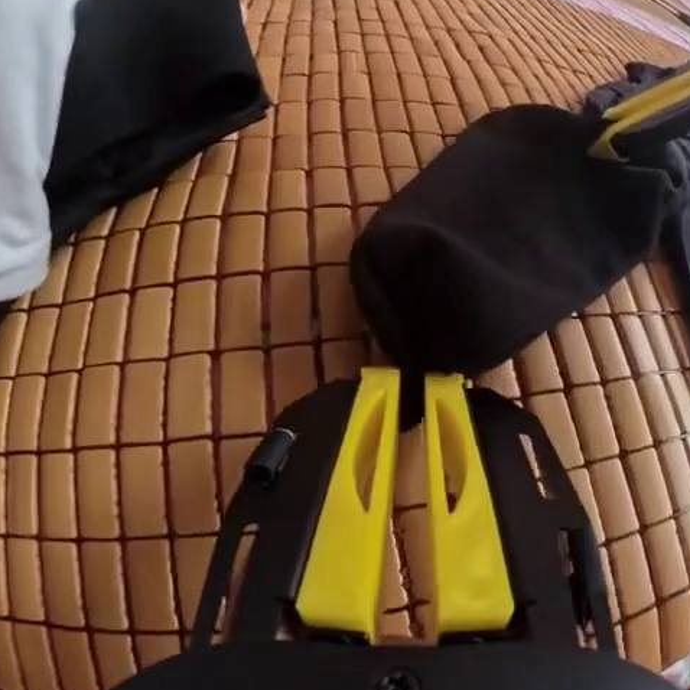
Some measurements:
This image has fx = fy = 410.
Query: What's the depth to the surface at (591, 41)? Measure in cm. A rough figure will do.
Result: Roughly 45 centimetres from the viewpoint.
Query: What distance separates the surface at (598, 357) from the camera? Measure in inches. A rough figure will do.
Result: I'd say 9 inches.
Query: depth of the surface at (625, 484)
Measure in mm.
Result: 184 millimetres.
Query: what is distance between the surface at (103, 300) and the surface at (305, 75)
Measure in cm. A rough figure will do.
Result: Roughly 26 centimetres in a straight line.
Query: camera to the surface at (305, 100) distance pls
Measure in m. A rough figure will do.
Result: The surface at (305, 100) sits about 0.31 metres away.
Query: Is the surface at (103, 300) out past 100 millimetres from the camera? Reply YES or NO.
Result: YES
